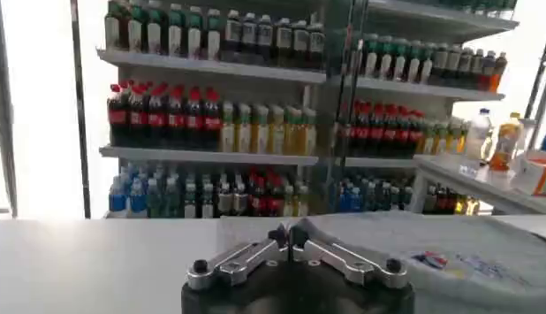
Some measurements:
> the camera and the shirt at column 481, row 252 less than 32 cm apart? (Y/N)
N
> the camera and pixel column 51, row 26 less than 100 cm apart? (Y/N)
N
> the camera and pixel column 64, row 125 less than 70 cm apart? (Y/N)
N
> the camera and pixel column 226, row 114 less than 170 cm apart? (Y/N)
Y
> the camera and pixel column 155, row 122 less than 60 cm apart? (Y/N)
N
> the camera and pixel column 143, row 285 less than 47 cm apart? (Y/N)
Y
